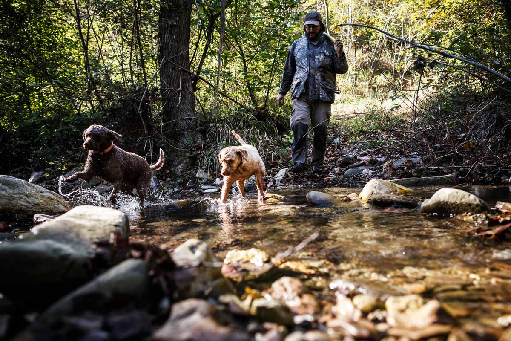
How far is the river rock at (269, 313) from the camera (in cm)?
154.7
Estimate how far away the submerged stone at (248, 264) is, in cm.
236.1
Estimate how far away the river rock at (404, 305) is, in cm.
160.4
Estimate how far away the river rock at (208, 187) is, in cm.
724.6
